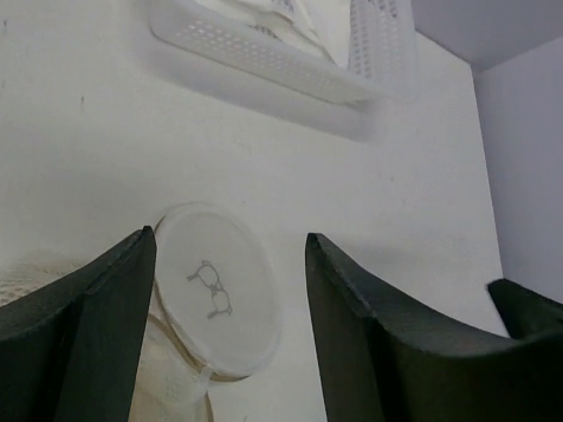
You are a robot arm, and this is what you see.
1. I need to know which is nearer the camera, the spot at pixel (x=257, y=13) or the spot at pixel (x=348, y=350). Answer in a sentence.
Checking the spot at pixel (x=257, y=13) against the spot at pixel (x=348, y=350), the one with less depth is the spot at pixel (x=348, y=350).
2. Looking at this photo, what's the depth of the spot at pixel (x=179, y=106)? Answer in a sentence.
The spot at pixel (x=179, y=106) is at a depth of 45.8 centimeters.
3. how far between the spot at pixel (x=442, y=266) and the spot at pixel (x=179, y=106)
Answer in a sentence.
Measured point to point, the spot at pixel (x=442, y=266) and the spot at pixel (x=179, y=106) are 46.4 centimeters apart.
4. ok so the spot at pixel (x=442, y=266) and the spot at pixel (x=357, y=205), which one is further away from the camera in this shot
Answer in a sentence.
Of the spot at pixel (x=442, y=266) and the spot at pixel (x=357, y=205), the camera is farther from the spot at pixel (x=442, y=266).
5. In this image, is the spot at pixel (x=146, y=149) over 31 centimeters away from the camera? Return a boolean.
true
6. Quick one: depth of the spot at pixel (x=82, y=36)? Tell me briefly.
The spot at pixel (x=82, y=36) sits 40.2 centimeters from the camera.
